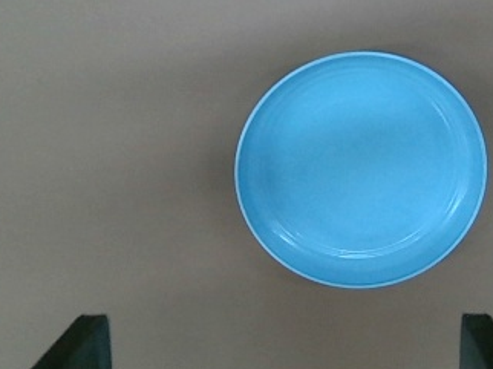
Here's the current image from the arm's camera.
Prompt: The blue plate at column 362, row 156, relative to the gripper: left side or right side?
Response: Right.

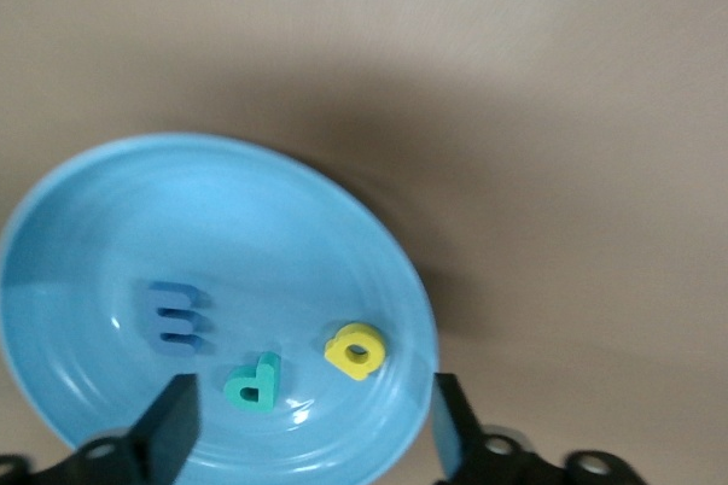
Prompt: The blue plate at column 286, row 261, relative to the gripper: left side or right side?
Response: Left.

